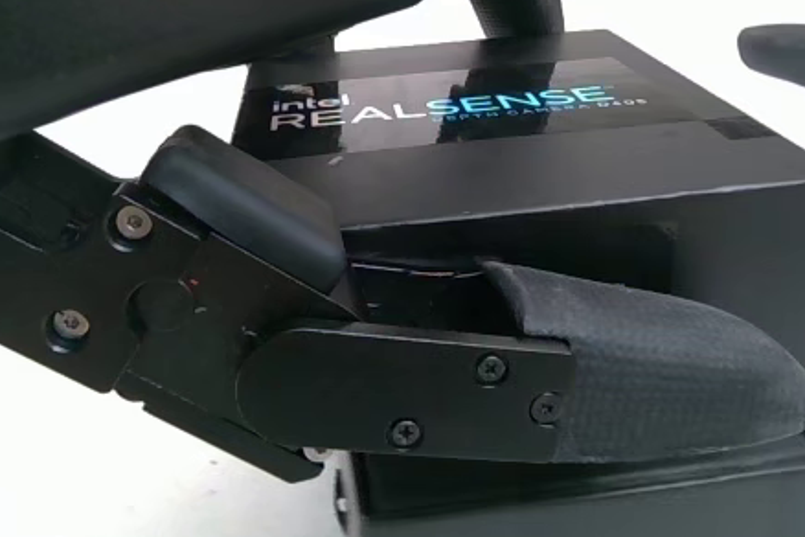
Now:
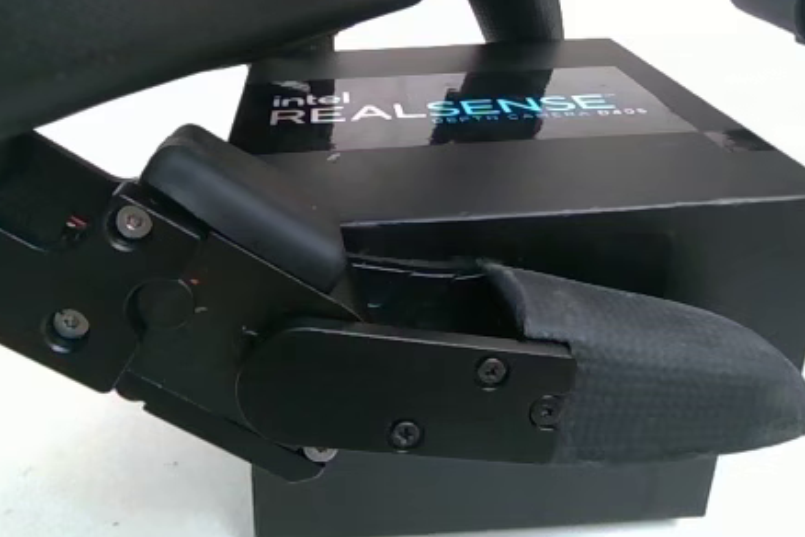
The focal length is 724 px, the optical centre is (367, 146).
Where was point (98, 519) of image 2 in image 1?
out of view
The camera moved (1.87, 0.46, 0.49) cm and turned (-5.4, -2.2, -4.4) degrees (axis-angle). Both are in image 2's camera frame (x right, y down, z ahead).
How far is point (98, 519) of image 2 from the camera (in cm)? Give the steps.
In image 1: out of view, so can't triangulate
Estimated depth ≈ 14.2 cm
